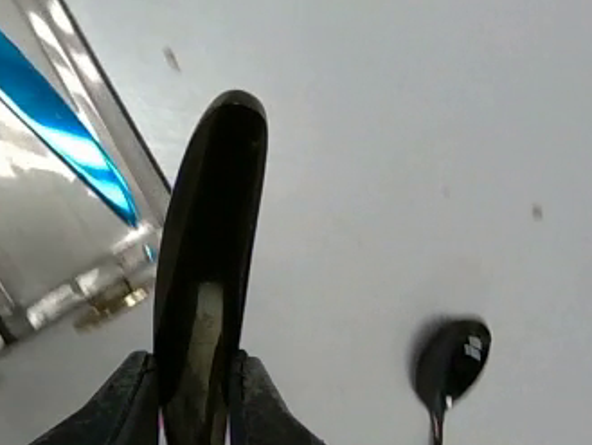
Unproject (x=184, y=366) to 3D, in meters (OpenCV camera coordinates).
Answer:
(-0.022, 0.028, 0.137)

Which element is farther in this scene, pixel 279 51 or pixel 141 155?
pixel 279 51

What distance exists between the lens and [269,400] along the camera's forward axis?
0.362 ft

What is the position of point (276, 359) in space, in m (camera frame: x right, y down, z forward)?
(-0.010, 0.067, 0.341)

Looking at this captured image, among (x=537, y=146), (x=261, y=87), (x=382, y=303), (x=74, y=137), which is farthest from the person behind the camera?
(x=537, y=146)

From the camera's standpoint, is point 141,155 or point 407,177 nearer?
point 141,155

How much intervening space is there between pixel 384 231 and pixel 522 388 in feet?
0.396

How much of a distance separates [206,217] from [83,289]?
20.2cm

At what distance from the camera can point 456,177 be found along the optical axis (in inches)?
14.58

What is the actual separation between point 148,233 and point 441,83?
16.3 cm

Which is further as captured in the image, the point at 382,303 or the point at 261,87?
the point at 382,303

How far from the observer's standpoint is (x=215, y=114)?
0.116 m

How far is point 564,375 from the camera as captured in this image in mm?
399

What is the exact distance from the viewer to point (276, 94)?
33.7 centimetres

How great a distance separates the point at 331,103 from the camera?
13.62 inches

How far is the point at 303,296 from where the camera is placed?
34.5 cm

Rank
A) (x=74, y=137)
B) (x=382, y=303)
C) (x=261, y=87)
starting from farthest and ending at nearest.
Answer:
(x=382, y=303) > (x=261, y=87) > (x=74, y=137)

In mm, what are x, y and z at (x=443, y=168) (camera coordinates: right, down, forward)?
(73, -26, 368)

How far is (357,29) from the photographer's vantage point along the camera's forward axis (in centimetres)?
34.9

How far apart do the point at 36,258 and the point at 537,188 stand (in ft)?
0.840

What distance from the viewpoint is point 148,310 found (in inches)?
12.57

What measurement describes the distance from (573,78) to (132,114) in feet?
0.757

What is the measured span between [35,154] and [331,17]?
0.496 ft
